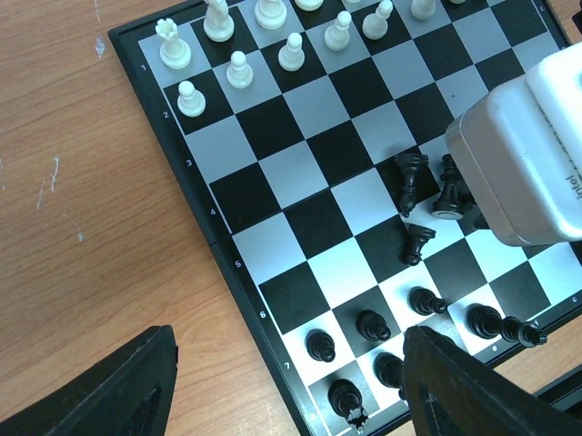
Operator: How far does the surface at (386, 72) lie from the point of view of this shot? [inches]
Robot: The distance from the camera to the surface at (386, 72) is 8.8 inches.
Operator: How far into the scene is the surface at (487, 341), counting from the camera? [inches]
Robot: The distance from the camera to the surface at (487, 341) is 8.4 inches.
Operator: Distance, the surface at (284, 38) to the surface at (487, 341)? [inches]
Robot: The actual distance between the surface at (284, 38) and the surface at (487, 341) is close to 8.8 inches.
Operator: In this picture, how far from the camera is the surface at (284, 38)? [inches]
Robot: The surface at (284, 38) appears at a camera distance of 8.6 inches.
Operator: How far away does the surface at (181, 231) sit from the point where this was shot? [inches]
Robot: The surface at (181, 231) sits 8.5 inches from the camera.
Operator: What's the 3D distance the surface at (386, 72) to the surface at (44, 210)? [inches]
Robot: The estimated distance from the surface at (44, 210) to the surface at (386, 72) is 8.8 inches.
